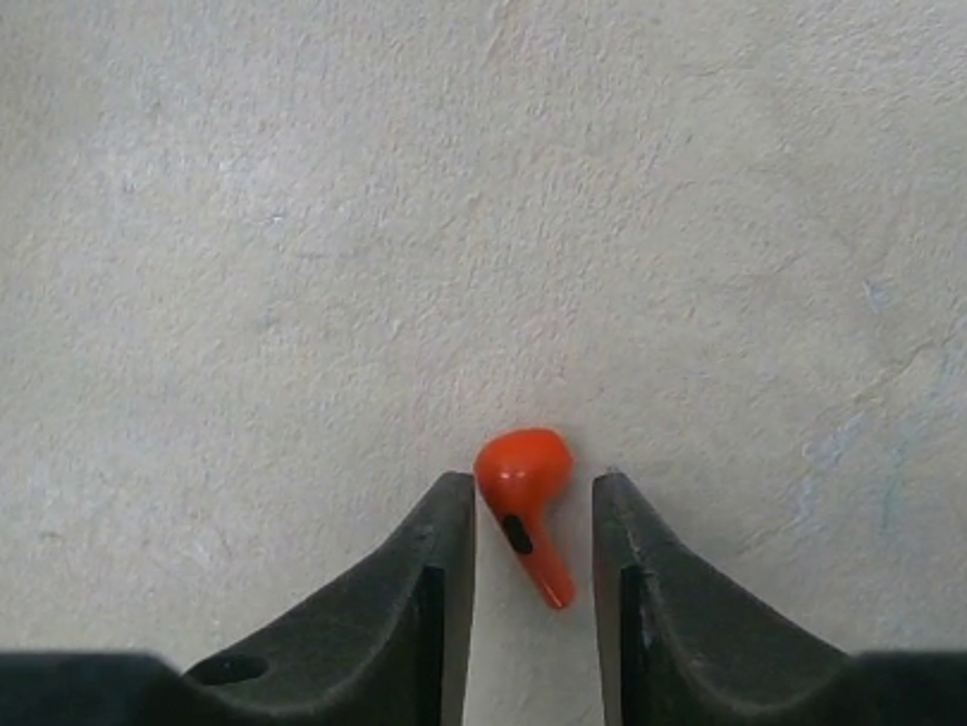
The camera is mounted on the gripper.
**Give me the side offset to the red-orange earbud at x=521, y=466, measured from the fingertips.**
left: 2 millimeters

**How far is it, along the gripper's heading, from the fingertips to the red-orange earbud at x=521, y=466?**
6 millimeters

